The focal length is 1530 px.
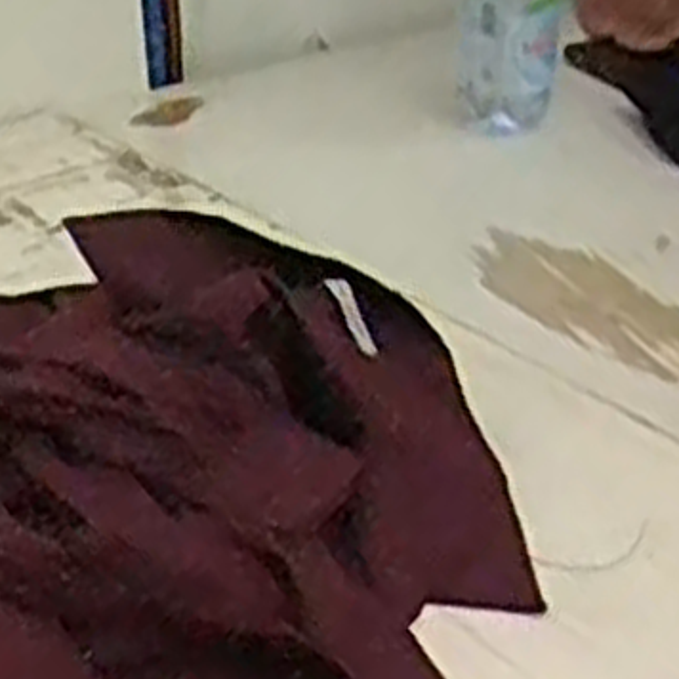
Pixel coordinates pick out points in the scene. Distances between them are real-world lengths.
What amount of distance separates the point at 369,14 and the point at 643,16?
0.261 metres

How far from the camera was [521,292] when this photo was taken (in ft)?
3.393

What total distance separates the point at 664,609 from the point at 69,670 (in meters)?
0.279

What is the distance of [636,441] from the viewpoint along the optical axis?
2.782ft

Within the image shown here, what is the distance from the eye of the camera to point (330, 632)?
2.127 ft

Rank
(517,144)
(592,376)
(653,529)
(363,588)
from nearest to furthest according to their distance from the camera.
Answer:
1. (363,588)
2. (653,529)
3. (592,376)
4. (517,144)

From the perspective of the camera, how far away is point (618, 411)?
0.884 metres

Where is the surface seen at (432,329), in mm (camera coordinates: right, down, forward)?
(52, -6, 862)

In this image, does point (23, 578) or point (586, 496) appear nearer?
point (23, 578)

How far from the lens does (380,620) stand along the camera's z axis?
67.0 cm

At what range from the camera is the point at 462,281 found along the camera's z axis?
105.3cm

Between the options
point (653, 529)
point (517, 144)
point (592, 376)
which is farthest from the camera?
point (517, 144)

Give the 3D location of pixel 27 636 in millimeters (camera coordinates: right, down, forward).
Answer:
(-128, 122, 620)

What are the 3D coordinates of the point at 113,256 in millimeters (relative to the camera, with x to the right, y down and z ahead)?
(-122, -45, 829)

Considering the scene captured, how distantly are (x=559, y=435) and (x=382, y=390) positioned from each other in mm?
107

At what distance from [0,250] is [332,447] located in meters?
0.427

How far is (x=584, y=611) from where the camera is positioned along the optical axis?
71.4 cm

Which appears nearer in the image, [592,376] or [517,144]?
[592,376]

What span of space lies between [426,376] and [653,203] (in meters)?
0.459

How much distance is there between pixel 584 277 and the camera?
3.431 ft

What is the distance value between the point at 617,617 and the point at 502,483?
107mm

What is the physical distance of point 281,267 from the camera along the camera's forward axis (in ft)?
2.750
